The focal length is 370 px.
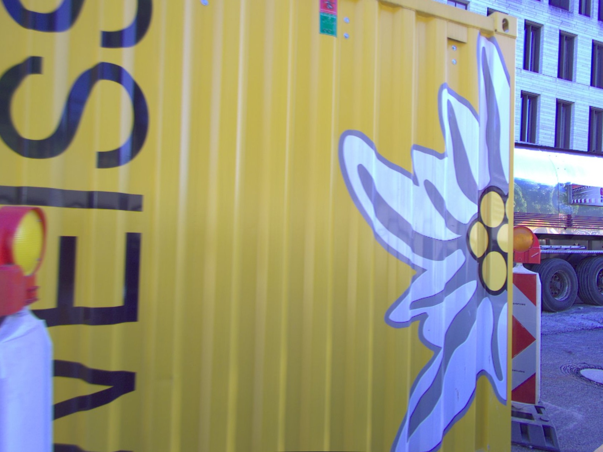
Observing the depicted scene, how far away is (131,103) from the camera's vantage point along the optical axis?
4.98 feet

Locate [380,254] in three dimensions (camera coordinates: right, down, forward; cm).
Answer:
(38, 13, 178)

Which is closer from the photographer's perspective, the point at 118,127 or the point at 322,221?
the point at 118,127

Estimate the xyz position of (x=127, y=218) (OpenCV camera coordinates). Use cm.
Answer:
(-62, -2, 136)

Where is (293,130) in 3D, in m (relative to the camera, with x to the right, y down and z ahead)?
(-0.03, -0.39, 1.57)

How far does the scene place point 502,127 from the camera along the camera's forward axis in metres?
2.08

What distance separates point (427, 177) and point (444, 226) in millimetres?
288

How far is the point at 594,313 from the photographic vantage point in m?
6.53

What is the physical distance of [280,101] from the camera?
4.89 ft

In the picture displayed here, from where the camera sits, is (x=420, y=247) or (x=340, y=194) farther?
(x=420, y=247)

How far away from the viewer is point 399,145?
1821mm

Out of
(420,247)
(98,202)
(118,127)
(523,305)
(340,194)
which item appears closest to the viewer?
(118,127)

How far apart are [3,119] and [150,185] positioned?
0.50 m

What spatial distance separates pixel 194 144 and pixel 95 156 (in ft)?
1.22

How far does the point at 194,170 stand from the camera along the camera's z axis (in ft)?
4.92

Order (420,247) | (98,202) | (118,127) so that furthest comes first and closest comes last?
1. (420,247)
2. (98,202)
3. (118,127)

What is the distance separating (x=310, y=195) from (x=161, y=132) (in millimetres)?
709

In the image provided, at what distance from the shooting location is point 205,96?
1466 mm

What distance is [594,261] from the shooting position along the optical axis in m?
7.55

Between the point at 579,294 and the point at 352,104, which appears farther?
the point at 579,294

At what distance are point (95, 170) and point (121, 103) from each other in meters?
0.24

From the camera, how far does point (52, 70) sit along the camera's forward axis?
4.37 feet

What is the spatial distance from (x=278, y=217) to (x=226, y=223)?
0.32 metres
